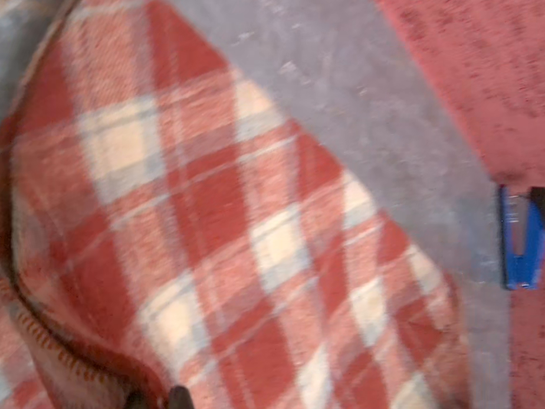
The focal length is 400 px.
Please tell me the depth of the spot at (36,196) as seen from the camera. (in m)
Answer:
I'd say 0.145 metres.
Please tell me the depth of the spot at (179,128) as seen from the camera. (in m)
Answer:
I'd say 0.200 metres.
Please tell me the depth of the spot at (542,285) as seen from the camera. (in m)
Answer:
I'd say 0.820 metres.
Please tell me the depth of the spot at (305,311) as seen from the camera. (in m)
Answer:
I'd say 0.281 metres.
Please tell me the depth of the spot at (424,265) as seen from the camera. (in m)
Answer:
I'd say 0.413 metres.
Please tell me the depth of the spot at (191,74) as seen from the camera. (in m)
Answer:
I'd say 0.198 metres.
